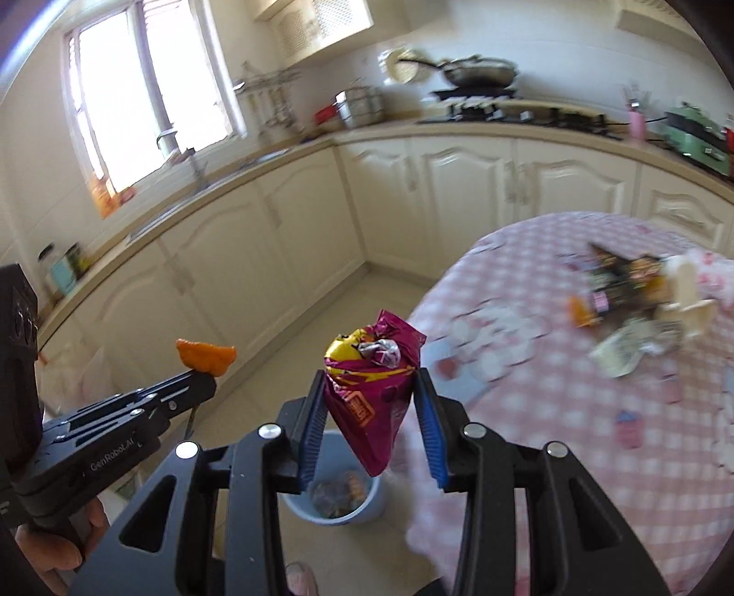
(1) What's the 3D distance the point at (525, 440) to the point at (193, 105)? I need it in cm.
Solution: 201.2
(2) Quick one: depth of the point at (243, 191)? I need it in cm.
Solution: 93.2
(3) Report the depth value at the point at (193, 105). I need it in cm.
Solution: 113.0
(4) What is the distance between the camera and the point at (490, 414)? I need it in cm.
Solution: 16.9
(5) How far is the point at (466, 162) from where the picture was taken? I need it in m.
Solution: 0.846
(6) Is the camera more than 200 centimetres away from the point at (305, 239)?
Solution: no
